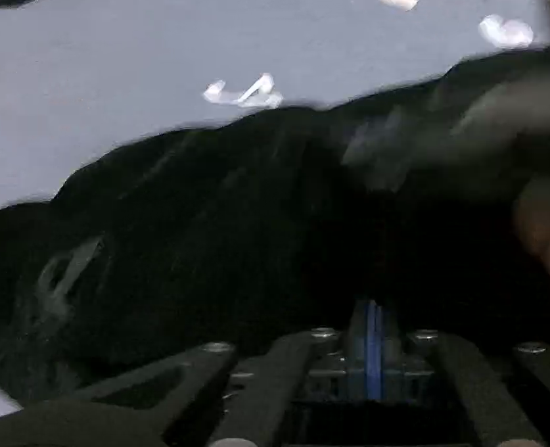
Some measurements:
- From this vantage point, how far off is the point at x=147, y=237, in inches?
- About 11.7 inches
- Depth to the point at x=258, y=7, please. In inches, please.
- About 22.3 inches
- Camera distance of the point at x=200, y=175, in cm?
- About 32.6 centimeters
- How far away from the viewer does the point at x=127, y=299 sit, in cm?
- About 26.9 centimeters
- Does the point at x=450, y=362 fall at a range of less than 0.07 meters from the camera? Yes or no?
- No
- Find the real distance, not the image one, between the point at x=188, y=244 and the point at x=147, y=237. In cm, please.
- About 2.6 centimeters
